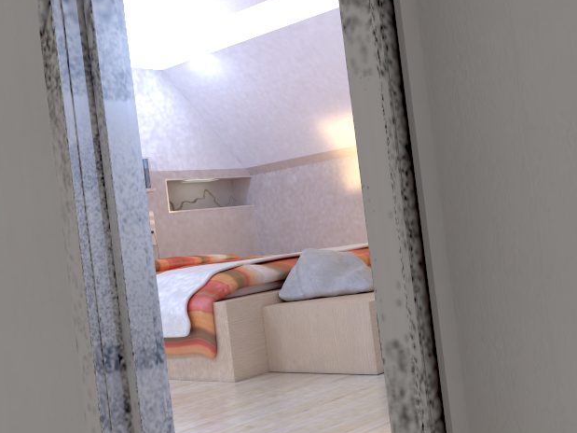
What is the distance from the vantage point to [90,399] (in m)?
2.05

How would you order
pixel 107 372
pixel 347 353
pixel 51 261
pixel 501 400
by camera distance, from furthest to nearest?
pixel 347 353
pixel 51 261
pixel 107 372
pixel 501 400

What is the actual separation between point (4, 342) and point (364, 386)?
132 cm

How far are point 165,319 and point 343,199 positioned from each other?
3583 millimetres

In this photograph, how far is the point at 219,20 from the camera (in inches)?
261

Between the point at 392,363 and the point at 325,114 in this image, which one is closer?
the point at 392,363

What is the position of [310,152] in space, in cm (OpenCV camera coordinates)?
(20, -57, 737)

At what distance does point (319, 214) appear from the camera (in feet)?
24.5

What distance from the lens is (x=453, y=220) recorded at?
1491 mm

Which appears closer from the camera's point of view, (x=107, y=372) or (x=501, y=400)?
(x=501, y=400)

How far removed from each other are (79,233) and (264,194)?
592 cm

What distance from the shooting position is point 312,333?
3634 mm

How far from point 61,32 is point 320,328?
1.93m

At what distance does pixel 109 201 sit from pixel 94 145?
0.14 metres

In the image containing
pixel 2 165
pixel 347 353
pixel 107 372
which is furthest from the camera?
pixel 347 353

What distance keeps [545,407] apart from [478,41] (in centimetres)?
64

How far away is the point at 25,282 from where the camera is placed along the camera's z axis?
2582 millimetres

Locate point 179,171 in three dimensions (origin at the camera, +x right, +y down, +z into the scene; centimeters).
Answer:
(-96, -40, 745)

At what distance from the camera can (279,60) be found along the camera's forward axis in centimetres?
666

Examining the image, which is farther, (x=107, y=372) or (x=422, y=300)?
(x=107, y=372)

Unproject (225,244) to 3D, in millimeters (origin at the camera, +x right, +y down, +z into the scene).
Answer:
(-583, 264, 7732)

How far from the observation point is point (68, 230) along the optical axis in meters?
2.07

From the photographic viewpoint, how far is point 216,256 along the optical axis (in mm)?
6208
